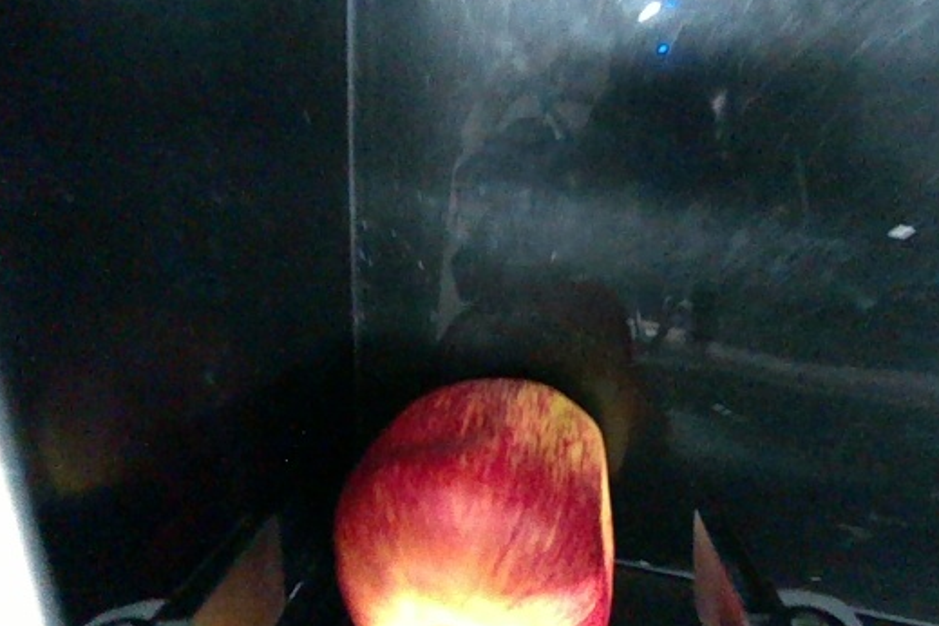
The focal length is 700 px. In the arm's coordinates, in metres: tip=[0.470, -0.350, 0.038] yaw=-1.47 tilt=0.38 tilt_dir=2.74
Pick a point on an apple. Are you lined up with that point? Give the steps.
Apple: pixel (474, 534)
Spot straight below the gripper: (491, 528)
Offset right in the image: about -0.001 m
Offset up in the image: about 0.010 m
Image right, in the arm's axes = (cos(yaw), sin(yaw)) = (cos(-1.47), sin(-1.47)) = (0.101, -0.995)
Image up, in the arm's axes = (-sin(yaw), cos(yaw)) = (0.995, 0.101)
Move = offset right * image right + offset up * image up = -0.001 * (0.101, -0.995) + 0.010 * (0.995, 0.101) = (0.010, 0.002) m
Goal = tip + move = (0.470, -0.350) + (0.010, 0.002) = (0.480, -0.348) m
Distance to move = sqrt(0.010^2 + 0.002^2) = 0.010 m
Lined up (within 0.02 m)? 0.010 < 0.02, so yes
